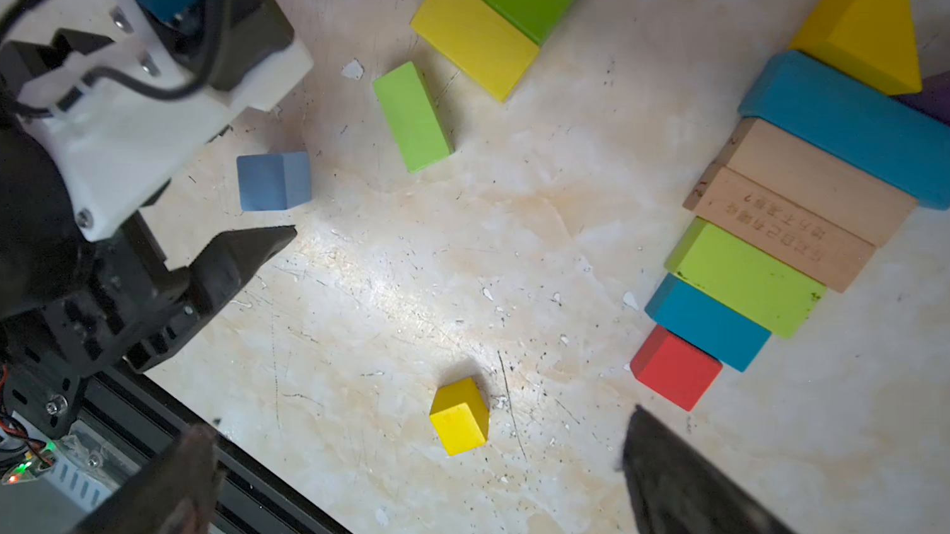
[INFO] tool tip to the yellow brick at x=457, y=409 along axis: 4.1in.
[INFO] jaw tips to the light blue cube at x=273, y=175 forward along the tool axis: 6.2in.
[INFO] sideways offset of the light blue cube at x=273, y=175 from fingertips: Left: 3.3in.
[INFO] the yellow brick at x=457, y=409 side-to-side offset from the jaws: Right: 0.8in.
